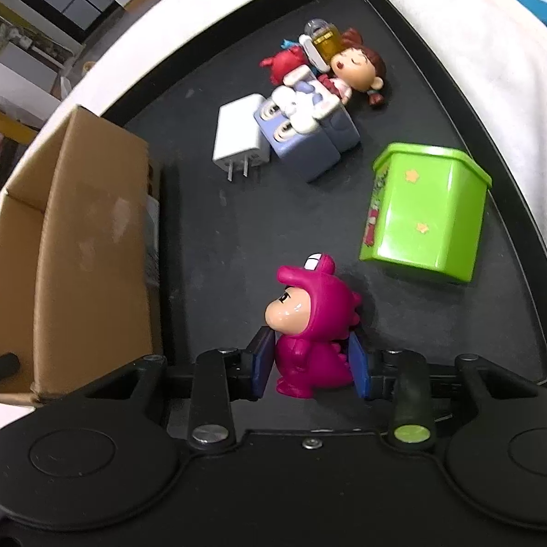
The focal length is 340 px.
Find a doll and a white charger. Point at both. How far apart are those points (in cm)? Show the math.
Doll: pixel (313, 315), depth ≈ 12.3 cm
White charger: pixel (242, 147), depth ≈ 20.4 cm
Offset across the image ≈ 9.9 cm
Depth offset = 20.4 − 12.3 = 8.1 cm
Total distance = √(offset across the image² + depth offset²) = √(9.9² + 8.1²) = 12.8 cm
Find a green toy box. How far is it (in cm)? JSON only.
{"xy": [426, 211], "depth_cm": 12.4}
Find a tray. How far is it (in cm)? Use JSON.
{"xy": [227, 236], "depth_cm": 21.5}
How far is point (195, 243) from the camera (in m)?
0.225
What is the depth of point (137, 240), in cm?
19.6
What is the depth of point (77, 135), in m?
0.173
